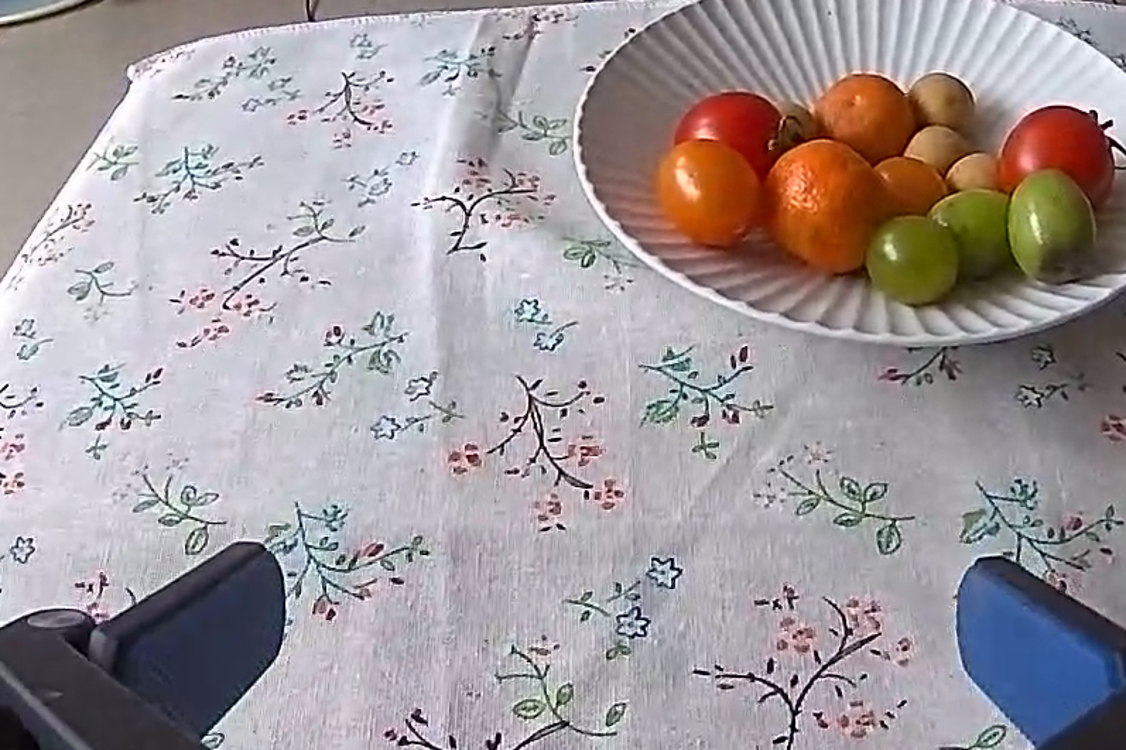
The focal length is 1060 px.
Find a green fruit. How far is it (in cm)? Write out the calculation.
Pixel: (916, 259)
Endpoints: (913, 216), (913, 304)
Size in pixels = 304 - 216 = 88 px
Actual size ≈ 2.5 cm
Depth = focal length × actual size / size in pixels = 1060 × 2.5 / 88 = 30.1 cm
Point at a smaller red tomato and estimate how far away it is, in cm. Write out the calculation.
Pixel: (711, 195)
Endpoints: (668, 151), (748, 231)
Size in pixels = √((748 - 668)² + (231 - 151)²) = 113 px
Actual size ≈ 3.5 cm
Depth = focal length × actual size / size in pixels = 1060 × 3.5 / 113 = 32.8 cm
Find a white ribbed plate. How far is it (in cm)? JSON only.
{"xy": [781, 41], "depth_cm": 41.1}
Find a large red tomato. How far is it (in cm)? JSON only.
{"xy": [1057, 137], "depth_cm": 30.8}
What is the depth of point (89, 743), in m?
0.069
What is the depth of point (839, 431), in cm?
30.9
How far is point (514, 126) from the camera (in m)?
0.431
